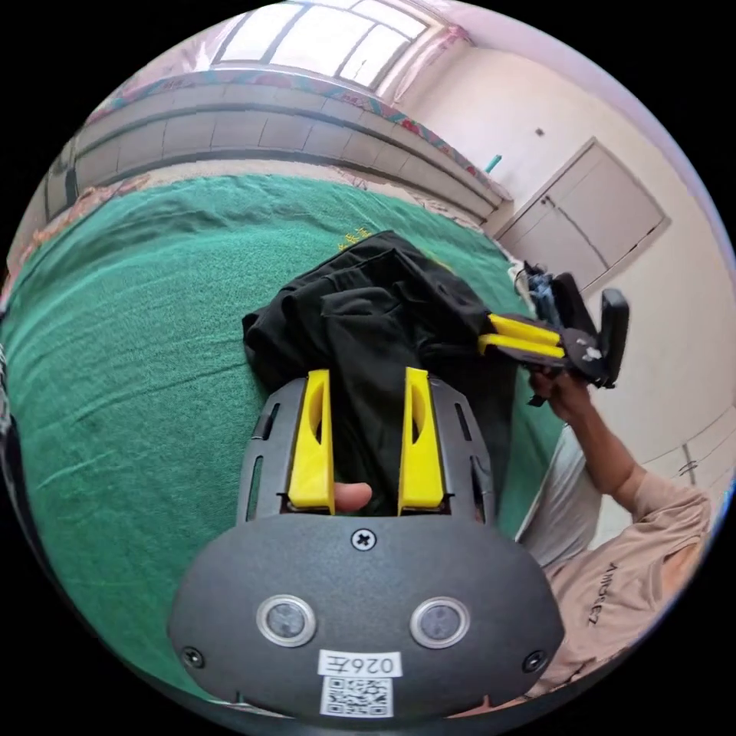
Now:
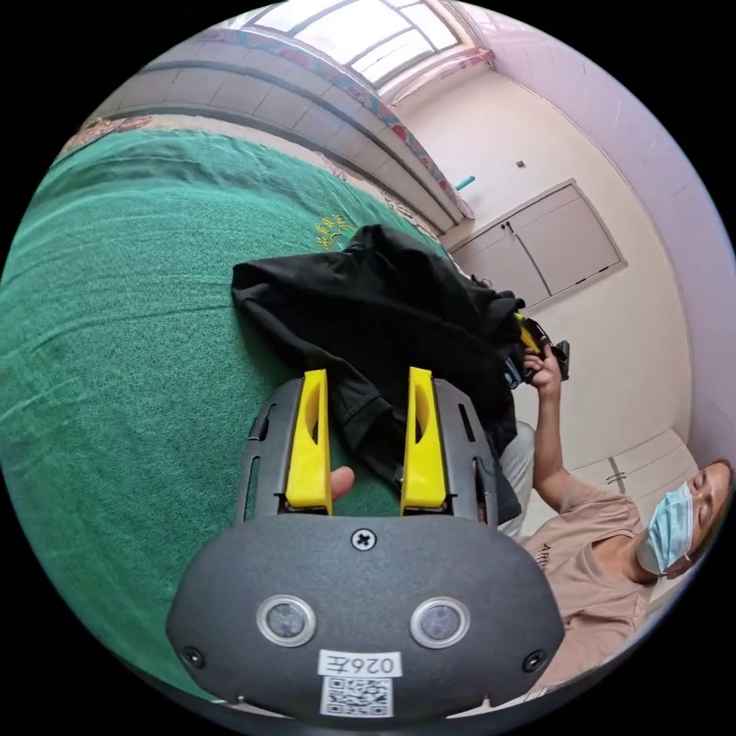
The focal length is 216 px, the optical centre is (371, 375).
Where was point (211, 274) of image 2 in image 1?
[223, 331]
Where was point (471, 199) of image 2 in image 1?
[504, 179]
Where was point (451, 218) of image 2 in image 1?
[490, 203]
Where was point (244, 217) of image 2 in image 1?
[255, 257]
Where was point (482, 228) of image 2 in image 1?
[523, 207]
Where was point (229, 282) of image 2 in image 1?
[242, 336]
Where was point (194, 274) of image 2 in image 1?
[206, 334]
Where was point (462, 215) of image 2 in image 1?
[500, 198]
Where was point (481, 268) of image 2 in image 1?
[533, 251]
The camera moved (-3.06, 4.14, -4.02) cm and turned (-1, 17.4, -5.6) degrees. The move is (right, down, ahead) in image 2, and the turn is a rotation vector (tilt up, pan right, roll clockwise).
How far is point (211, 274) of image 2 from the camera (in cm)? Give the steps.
In image 1: (223, 331)
Lens distortion: too large to triangulate
Depth ≈ 18.2 cm
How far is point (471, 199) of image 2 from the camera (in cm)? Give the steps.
In image 1: (504, 179)
Lens distortion: too large to triangulate
Depth ≈ 197.4 cm
